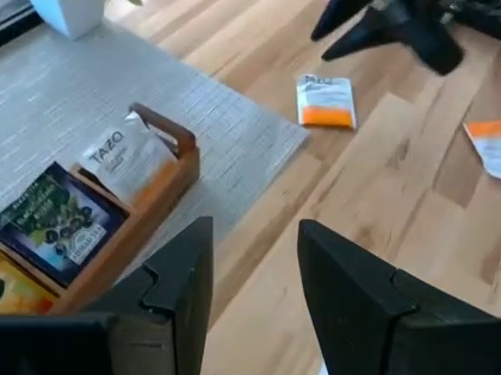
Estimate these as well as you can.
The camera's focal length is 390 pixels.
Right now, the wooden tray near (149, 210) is twenty-two centimetres from the gripper tips.
